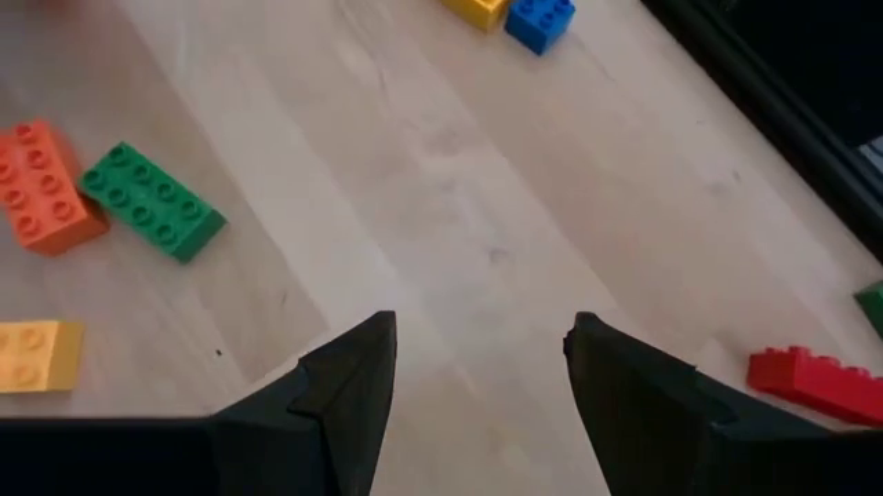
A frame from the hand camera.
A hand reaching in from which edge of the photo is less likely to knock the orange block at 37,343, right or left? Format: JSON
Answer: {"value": "right"}
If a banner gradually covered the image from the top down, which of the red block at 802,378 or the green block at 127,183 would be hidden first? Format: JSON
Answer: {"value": "the green block"}
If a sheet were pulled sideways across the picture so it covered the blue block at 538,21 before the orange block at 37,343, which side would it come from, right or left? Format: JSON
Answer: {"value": "right"}
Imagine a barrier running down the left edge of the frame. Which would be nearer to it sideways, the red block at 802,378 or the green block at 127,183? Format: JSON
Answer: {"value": "the green block"}
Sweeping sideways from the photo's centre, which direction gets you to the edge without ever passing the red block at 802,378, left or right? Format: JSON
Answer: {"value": "left"}
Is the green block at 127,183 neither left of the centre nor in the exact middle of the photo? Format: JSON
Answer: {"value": "no"}
